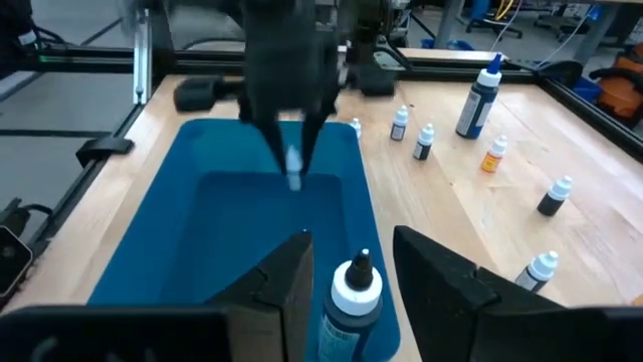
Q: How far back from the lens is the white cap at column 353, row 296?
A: 176 mm
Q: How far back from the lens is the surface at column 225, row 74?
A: 599 mm
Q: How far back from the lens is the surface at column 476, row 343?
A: 61 mm
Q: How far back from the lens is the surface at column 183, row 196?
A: 334 mm
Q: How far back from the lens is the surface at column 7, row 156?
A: 1783 mm
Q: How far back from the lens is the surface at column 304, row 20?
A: 226 mm
